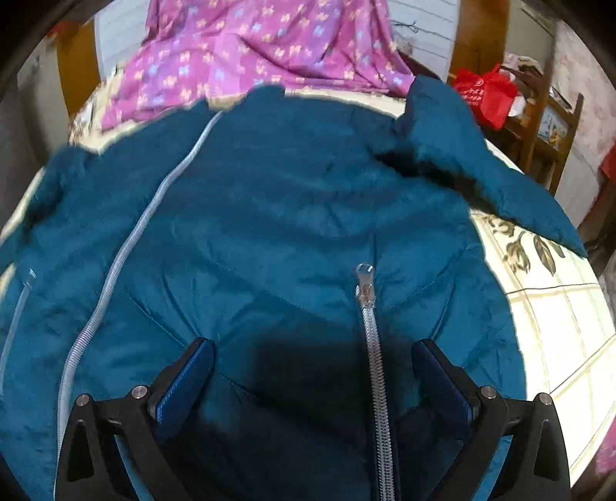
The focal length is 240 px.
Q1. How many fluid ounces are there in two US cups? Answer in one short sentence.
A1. Two US cups hold 16 US fluid ounces.

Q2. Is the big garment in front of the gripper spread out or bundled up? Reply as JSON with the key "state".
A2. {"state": "spread out"}

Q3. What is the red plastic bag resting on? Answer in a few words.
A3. A wooden chair

Q4. Work out whether the teal quilted jacket seen at [288, 215] or pixel [456, 449] is the more distant one.
A4. The teal quilted jacket seen at [288, 215]

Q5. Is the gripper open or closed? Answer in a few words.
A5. It is open.

